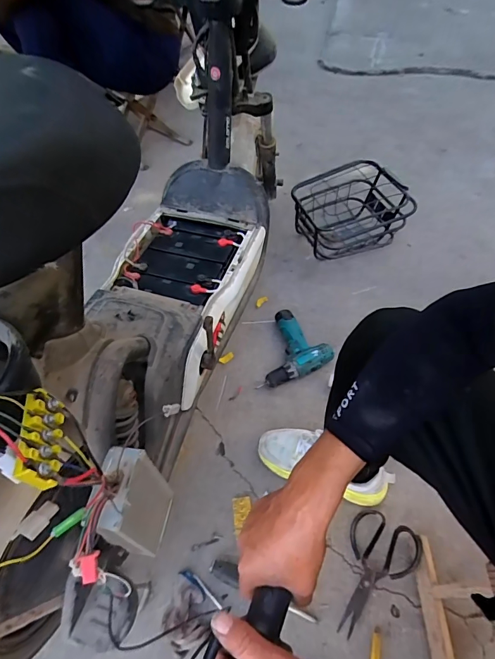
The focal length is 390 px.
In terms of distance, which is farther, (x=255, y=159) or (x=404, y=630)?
(x=255, y=159)

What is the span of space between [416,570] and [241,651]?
21.80 inches

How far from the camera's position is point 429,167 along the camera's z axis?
1.42 m

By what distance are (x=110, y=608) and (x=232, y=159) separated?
0.96 metres

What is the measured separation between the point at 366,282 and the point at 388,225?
177mm

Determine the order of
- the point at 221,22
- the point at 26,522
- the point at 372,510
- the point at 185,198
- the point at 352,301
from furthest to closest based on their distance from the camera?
1. the point at 352,301
2. the point at 185,198
3. the point at 372,510
4. the point at 221,22
5. the point at 26,522

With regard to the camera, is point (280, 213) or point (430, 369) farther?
point (280, 213)

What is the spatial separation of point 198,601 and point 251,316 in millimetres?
663

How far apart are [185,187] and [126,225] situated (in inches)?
21.03

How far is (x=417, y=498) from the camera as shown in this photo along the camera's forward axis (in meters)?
0.79

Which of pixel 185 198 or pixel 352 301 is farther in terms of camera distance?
pixel 352 301

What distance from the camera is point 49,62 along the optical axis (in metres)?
0.33

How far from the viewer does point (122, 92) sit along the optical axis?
48.40 inches

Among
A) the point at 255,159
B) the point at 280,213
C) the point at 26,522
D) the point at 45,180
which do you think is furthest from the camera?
the point at 280,213

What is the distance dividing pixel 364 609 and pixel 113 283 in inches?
29.99

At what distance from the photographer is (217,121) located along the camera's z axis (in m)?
0.80

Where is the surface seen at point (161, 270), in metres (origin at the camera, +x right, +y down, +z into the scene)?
(-0.174, -0.119, 0.783)

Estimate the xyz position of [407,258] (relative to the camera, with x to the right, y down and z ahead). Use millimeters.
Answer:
(511, -227, 1230)

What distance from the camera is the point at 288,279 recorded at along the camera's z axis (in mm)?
1169

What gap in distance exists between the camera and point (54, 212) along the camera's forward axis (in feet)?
0.90

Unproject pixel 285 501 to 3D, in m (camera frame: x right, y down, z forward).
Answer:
(0.036, 0.162, 0.363)

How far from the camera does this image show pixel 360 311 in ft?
3.68

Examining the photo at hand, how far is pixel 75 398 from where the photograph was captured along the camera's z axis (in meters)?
0.45
